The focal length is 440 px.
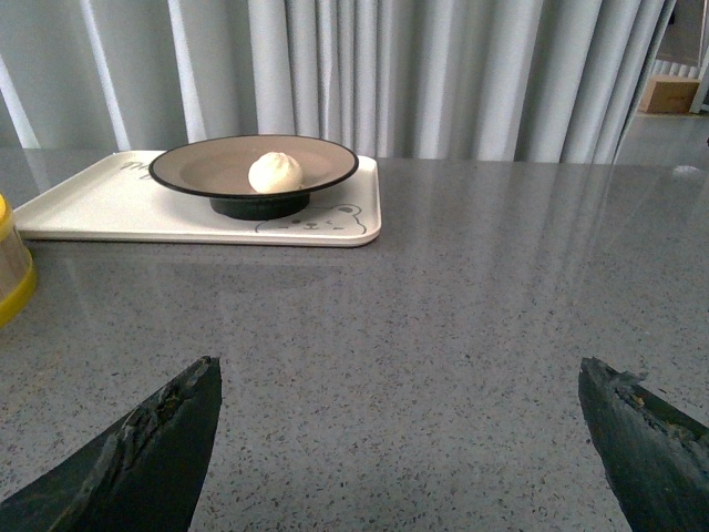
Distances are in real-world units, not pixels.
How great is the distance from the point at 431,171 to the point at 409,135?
0.102 metres

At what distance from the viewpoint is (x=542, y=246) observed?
43.9 centimetres

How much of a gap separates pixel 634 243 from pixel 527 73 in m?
0.325

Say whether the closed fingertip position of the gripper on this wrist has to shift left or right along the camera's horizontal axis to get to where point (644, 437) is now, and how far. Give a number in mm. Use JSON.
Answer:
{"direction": "right", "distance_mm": 45}

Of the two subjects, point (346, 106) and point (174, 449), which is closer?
point (174, 449)

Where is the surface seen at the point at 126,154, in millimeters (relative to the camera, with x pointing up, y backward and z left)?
(177, -664, 346)

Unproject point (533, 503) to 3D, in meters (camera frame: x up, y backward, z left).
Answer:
(-0.110, -0.207, -0.084)

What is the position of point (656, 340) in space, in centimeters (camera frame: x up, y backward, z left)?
(-5.0, -31.5, -21.7)

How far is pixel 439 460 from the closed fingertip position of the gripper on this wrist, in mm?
151

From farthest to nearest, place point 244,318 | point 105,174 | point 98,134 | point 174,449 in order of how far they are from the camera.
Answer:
point 98,134 > point 105,174 > point 244,318 > point 174,449

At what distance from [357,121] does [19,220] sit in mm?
455

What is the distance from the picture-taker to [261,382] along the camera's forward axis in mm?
271

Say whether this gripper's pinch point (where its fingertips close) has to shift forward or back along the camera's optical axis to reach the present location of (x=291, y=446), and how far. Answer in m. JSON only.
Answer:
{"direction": "forward", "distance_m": 0.131}

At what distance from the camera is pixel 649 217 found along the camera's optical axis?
50.9 centimetres

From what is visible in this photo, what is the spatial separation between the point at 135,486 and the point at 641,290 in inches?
16.23

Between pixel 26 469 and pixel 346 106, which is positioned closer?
pixel 26 469

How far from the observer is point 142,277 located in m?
0.376

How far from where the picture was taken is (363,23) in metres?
0.591

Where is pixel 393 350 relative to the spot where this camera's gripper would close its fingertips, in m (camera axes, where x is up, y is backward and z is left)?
(-0.031, -0.200, -0.018)

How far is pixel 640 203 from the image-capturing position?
546 millimetres

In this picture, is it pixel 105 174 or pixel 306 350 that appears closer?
pixel 306 350

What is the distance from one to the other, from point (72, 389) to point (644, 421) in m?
0.292

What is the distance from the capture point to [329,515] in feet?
0.657

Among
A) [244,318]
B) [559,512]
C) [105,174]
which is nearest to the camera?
[559,512]

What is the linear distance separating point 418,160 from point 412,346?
45.1 cm

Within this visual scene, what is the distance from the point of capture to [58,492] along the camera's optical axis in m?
0.061

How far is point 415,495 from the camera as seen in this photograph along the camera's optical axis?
209 millimetres
